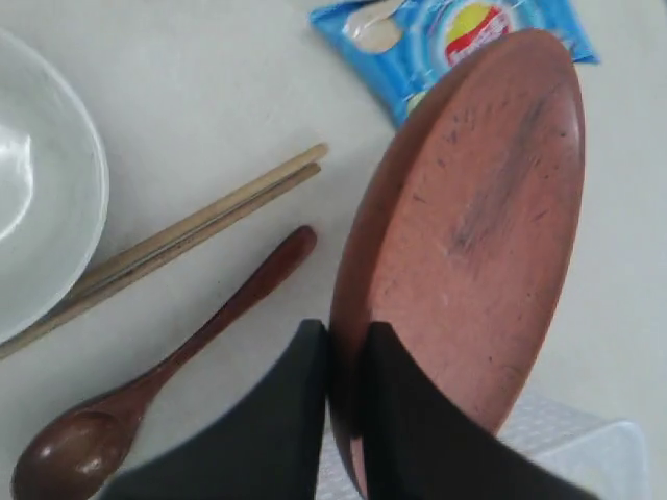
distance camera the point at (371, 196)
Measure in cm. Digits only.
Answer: 11.2
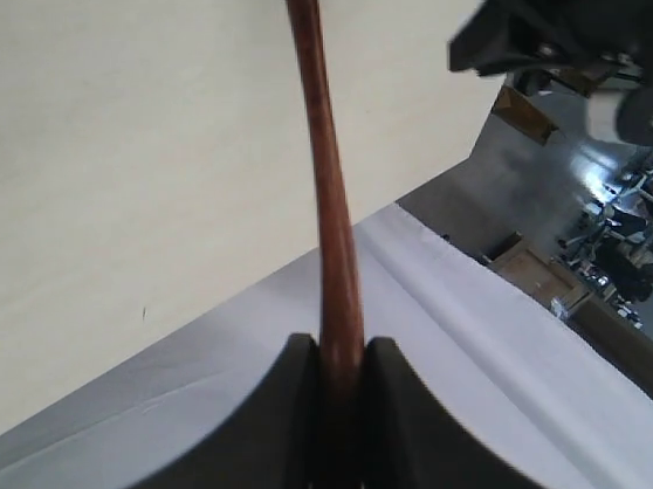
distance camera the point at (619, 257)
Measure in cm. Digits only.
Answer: 451.1
